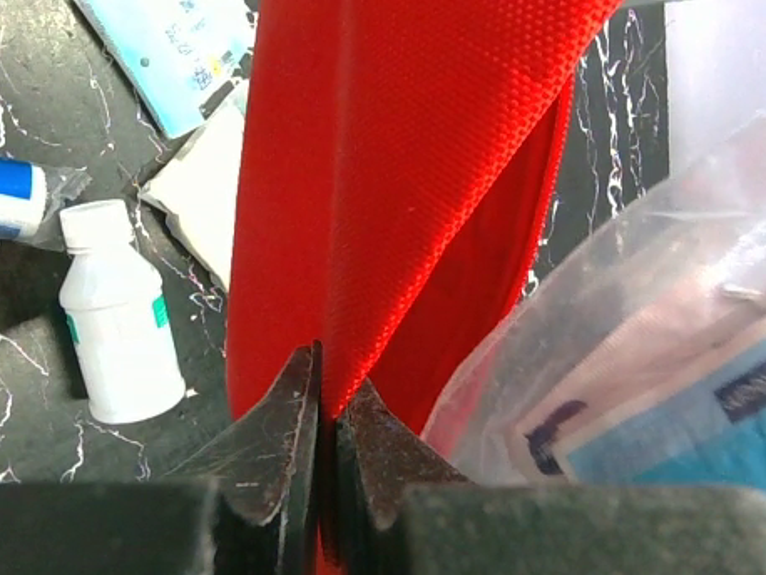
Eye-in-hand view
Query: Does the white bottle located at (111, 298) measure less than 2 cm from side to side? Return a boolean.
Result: false
